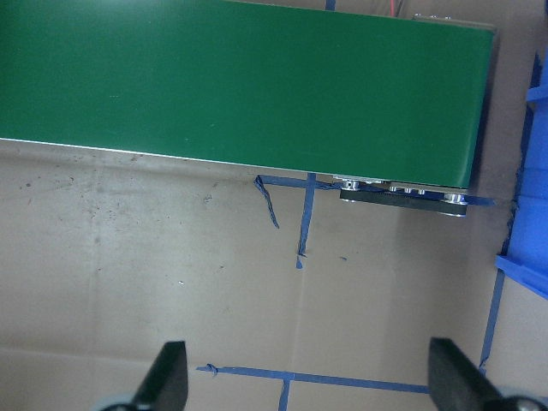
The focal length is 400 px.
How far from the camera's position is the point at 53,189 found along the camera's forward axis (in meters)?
0.467

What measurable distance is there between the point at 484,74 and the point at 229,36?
246 millimetres

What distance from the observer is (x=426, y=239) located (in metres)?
0.468

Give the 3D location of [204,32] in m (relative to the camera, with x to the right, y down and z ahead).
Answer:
(-0.071, -0.162, 0.375)

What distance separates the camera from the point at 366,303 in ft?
1.573

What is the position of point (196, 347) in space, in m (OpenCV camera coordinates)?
(-0.102, 0.179, 0.491)

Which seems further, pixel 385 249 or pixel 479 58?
pixel 385 249

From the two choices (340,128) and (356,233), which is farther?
(356,233)

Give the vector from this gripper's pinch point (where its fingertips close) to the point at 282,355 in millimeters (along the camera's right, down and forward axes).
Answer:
(-7, 129, 330)

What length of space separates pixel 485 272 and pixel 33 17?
0.556 meters

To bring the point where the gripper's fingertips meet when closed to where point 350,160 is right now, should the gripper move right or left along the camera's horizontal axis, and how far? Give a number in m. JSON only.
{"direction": "right", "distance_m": 0.059}

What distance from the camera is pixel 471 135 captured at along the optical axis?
1.260ft

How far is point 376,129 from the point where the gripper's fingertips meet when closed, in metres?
0.272

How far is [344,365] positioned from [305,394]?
0.205 ft

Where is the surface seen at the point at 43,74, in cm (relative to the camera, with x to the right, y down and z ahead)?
(-22.9, -12.4, 38.2)

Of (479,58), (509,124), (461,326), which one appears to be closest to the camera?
(479,58)

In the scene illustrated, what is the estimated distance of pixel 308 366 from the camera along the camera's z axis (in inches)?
19.34

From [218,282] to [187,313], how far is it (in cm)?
5.5

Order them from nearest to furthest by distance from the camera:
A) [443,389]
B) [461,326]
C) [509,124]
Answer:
[443,389], [509,124], [461,326]

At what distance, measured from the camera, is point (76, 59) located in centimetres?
38.0

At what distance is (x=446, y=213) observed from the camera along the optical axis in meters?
0.394

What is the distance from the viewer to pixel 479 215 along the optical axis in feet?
1.519

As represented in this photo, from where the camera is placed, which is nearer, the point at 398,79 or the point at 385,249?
the point at 398,79

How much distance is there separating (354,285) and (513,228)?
0.644 feet

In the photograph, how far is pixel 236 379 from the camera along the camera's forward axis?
19.50 inches

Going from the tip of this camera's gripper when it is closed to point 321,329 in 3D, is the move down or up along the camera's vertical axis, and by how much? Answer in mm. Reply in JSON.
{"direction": "down", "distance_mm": 95}

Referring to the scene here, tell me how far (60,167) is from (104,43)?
0.546 feet
